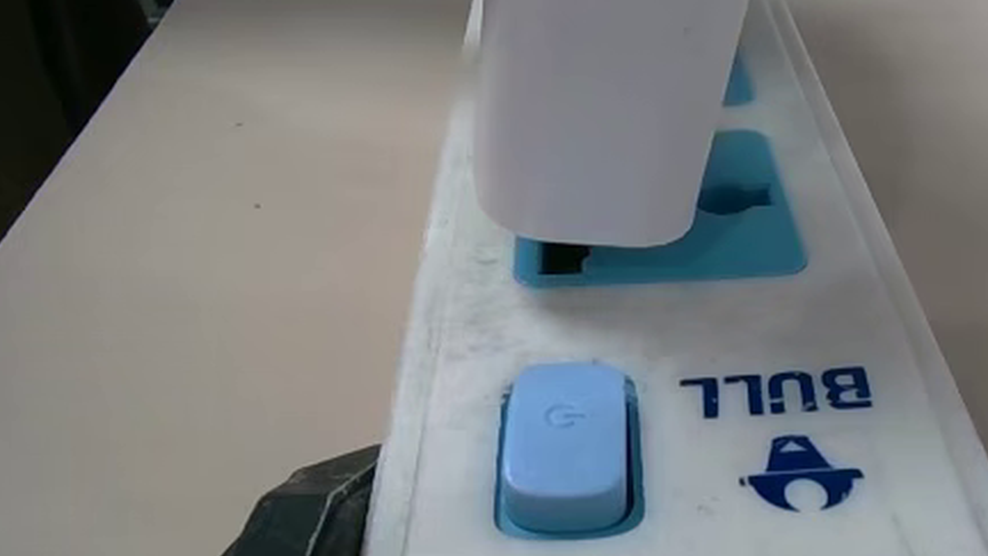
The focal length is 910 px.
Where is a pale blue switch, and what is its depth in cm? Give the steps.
Position in the image: (568, 417)
Opposite edges: (502, 448), (627, 448)
Apparent span = 627 - 502 = 125 px
Actual span ≈ 1.1 cm
Distance = focal length * actual span / apparent span = 910 * 1.1 / 125 = 8.0 cm
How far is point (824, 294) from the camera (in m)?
0.09
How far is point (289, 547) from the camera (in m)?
0.07
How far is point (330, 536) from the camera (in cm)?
7.3
